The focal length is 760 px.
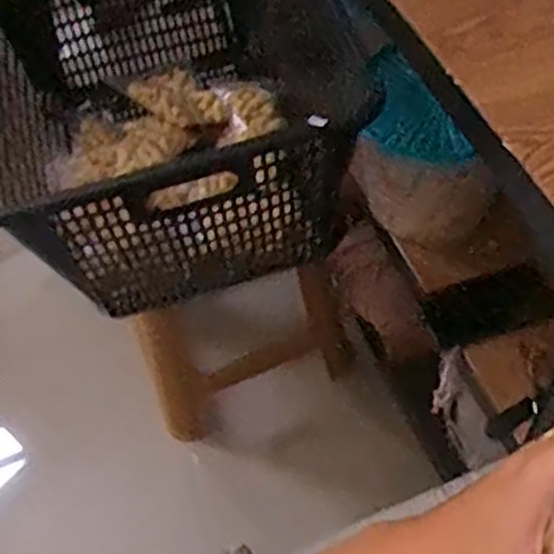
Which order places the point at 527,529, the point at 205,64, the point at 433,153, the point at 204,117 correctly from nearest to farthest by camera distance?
1. the point at 527,529
2. the point at 433,153
3. the point at 204,117
4. the point at 205,64

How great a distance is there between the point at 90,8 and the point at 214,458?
0.87 metres

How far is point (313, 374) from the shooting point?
1.45 metres

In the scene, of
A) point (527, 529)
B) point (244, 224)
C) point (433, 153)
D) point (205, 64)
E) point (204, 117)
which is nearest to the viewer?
point (527, 529)

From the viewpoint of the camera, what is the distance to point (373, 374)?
144.7cm

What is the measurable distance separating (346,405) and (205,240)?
2.320 feet

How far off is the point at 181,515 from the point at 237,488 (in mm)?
129

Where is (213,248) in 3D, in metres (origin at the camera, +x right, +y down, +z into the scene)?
(-0.075, -0.034, 0.903)

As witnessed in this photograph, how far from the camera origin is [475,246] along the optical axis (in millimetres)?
998

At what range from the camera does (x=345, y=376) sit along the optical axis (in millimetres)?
1452

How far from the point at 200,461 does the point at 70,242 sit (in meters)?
0.81

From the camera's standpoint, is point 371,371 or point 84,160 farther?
point 371,371

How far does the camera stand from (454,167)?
958 millimetres

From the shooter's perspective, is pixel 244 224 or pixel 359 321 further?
pixel 359 321

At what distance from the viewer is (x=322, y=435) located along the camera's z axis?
59.34 inches

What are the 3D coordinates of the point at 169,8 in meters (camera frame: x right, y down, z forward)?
(-0.182, -0.457, 1.274)

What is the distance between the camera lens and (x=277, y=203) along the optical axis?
0.86 meters

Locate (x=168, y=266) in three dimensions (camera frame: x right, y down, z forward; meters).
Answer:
(-0.130, -0.013, 0.914)

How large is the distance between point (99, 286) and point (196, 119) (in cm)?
34.9

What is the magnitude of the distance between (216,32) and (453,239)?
59.9 centimetres

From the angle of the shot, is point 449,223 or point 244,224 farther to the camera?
point 449,223

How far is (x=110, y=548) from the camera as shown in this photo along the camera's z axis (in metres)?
1.58

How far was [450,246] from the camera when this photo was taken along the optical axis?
100.5cm
